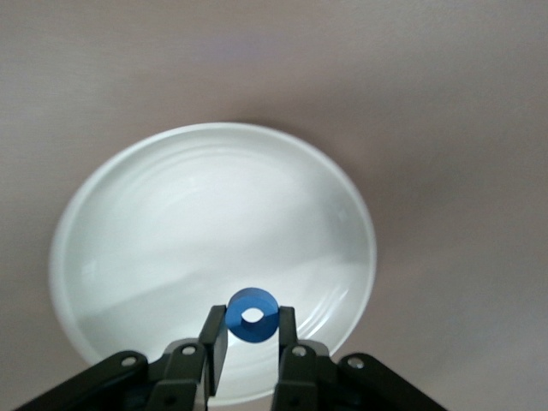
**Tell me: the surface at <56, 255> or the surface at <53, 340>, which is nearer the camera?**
surface at <56, 255>

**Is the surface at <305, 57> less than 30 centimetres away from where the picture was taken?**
yes

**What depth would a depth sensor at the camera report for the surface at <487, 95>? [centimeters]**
22.5

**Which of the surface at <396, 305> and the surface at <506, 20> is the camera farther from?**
surface at <396, 305>

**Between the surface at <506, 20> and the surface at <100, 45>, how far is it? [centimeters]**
24.9

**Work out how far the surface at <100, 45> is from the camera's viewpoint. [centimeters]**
18.1

